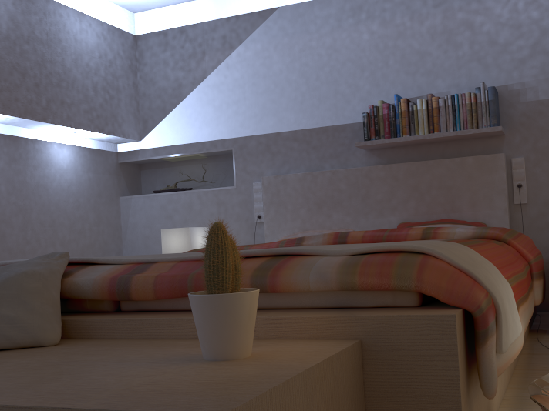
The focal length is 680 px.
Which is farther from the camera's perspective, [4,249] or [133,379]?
[4,249]

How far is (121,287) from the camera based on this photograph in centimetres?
184

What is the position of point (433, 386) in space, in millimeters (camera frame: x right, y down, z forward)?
(335, 382, 1423)

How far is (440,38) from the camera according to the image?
4.45 meters

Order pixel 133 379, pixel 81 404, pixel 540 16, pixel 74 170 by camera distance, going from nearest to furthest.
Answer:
pixel 81 404, pixel 133 379, pixel 540 16, pixel 74 170

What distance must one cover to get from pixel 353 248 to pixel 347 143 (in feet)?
9.89

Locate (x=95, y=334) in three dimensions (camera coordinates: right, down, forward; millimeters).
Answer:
(-464, 334, 1776)

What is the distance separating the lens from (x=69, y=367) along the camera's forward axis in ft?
4.47

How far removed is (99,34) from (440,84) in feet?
8.03

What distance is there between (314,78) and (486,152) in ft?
4.27

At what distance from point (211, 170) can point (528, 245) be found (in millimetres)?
2848

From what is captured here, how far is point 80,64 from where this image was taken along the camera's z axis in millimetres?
4777

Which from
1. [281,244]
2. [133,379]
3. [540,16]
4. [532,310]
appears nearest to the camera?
[133,379]

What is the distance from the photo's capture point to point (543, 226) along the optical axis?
4.16 metres

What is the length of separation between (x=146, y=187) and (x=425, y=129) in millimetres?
2475

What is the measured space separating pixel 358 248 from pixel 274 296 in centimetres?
25

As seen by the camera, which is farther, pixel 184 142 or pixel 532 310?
pixel 184 142

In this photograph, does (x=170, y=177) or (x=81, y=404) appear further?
(x=170, y=177)

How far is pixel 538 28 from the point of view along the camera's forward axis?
4.21 metres

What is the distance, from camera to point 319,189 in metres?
4.65

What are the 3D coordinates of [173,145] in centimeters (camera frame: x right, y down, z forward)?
(-77, -45, 525)

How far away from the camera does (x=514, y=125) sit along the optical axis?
425cm

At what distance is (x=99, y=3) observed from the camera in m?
5.03
